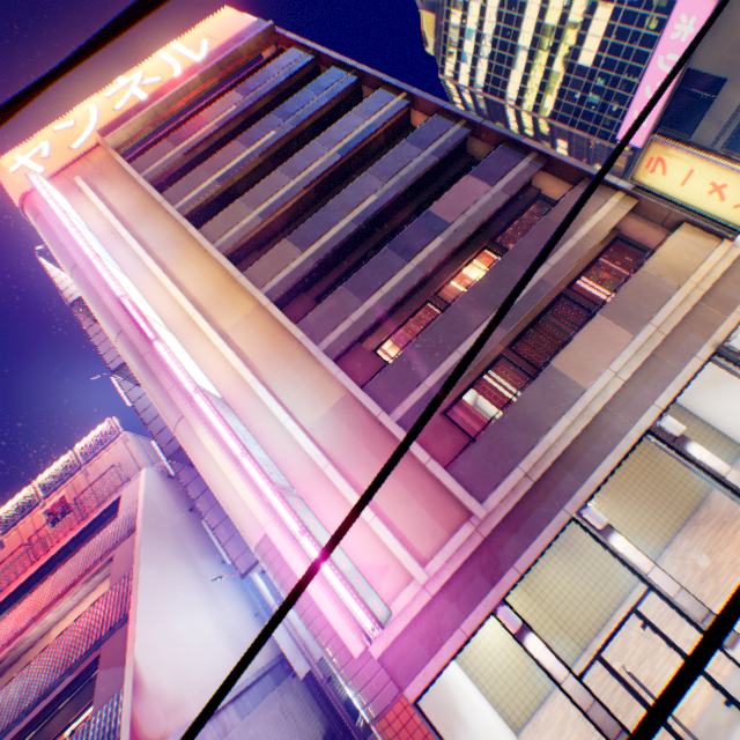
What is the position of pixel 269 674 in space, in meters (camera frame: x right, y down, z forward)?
(-3.43, 10.46, 12.70)

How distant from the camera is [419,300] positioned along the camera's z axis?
12.8 metres

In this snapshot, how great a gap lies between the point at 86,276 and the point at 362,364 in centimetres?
1164

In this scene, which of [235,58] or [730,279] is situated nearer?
[730,279]

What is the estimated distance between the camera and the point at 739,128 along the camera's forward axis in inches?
661

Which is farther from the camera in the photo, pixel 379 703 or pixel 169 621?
pixel 169 621

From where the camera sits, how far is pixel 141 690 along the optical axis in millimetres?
8680

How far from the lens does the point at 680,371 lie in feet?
30.6

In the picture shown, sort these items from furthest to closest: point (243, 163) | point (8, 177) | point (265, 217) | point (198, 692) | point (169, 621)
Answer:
point (8, 177) > point (243, 163) > point (265, 217) > point (169, 621) > point (198, 692)

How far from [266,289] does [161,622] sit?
10456 millimetres

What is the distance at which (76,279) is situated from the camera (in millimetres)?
14734

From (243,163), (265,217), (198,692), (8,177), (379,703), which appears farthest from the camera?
(8,177)

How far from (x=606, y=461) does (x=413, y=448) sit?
15.0ft

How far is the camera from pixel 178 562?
43.8ft

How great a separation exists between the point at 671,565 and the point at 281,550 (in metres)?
13.2

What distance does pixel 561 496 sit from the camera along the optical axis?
342 inches

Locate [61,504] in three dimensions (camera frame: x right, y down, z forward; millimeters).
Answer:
(-15225, 6656, 18281)

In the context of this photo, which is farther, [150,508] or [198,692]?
[150,508]

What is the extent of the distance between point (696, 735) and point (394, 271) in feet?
42.0

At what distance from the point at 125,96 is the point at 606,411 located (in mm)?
25735

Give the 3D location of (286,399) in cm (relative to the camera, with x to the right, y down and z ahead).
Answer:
(-247, 87, 1091)

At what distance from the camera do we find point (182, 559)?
13.7 meters

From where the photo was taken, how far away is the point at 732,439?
592 inches
